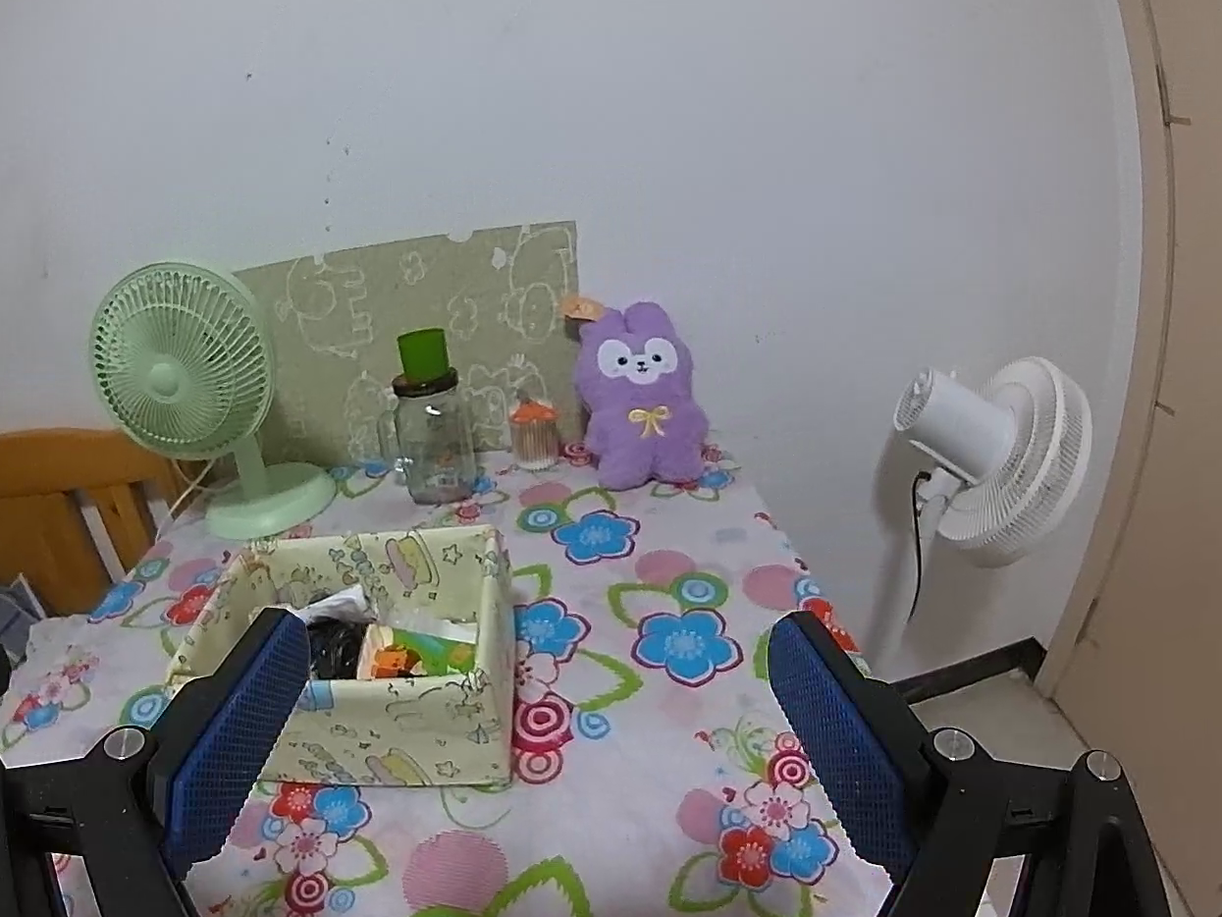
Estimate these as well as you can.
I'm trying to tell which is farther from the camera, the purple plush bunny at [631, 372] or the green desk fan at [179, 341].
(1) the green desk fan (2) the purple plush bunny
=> (2) the purple plush bunny
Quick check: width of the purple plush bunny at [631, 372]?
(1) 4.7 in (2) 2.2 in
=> (1) 4.7 in
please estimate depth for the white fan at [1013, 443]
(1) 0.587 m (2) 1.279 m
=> (1) 0.587 m
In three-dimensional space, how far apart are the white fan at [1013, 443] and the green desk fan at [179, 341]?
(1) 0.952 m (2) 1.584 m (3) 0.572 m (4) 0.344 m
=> (1) 0.952 m
